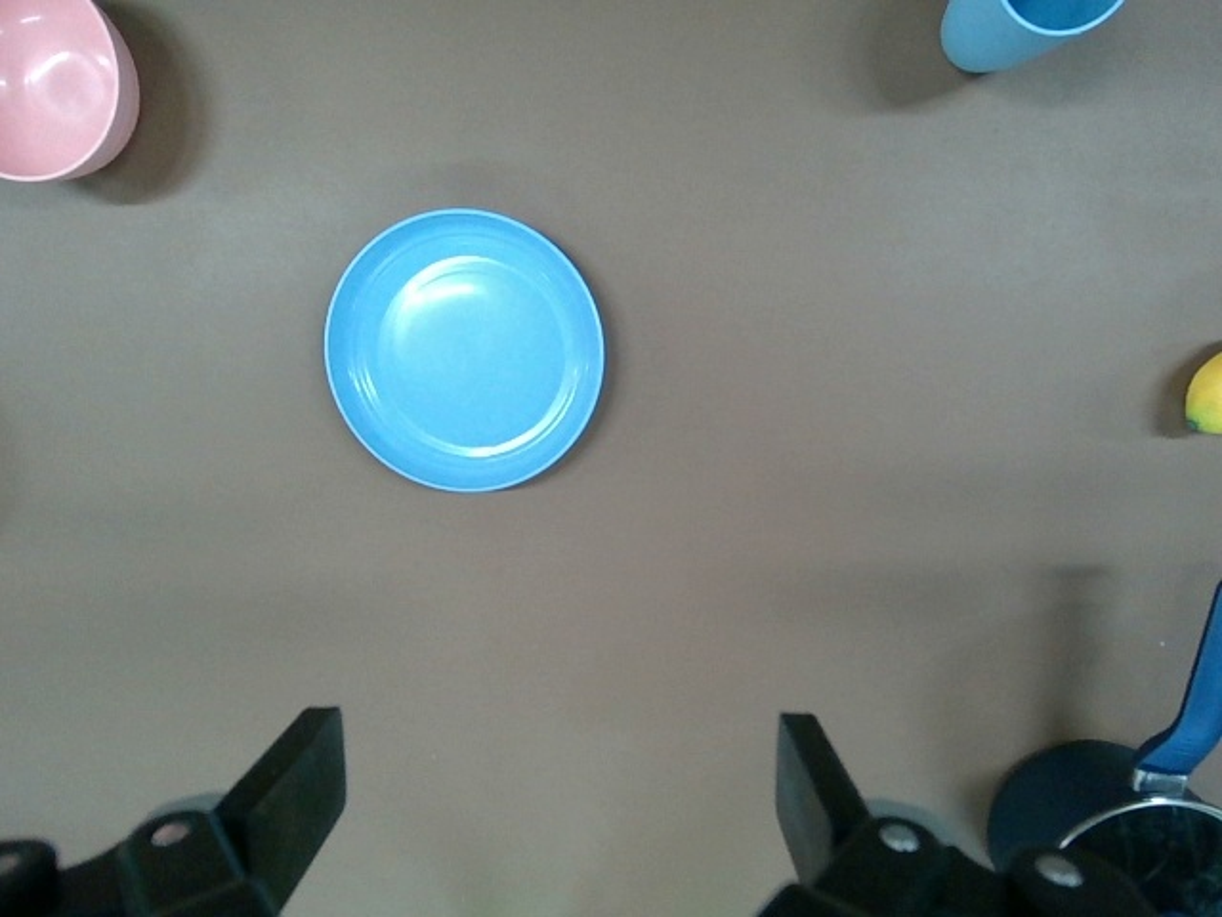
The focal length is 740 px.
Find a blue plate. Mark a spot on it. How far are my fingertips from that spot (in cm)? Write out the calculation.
Where the fingertips would meet: at (567, 730), depth ≈ 16.4 cm
Blue plate: at (466, 350), depth ≈ 54.3 cm
Forward = object depth − fingertip depth = 54.3 − 16.4 = 37.9 cm
Right of the fingertips ≈ -9.9 cm
Down from the fingertips ≈ -14.1 cm
Straight-line distance = √(forward² + right² + down²) = √(37.9² + (-9.9)² + (-14.1)²) = 41.6 cm
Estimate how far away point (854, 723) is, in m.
0.593
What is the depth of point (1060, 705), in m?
0.585
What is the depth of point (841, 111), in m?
0.510
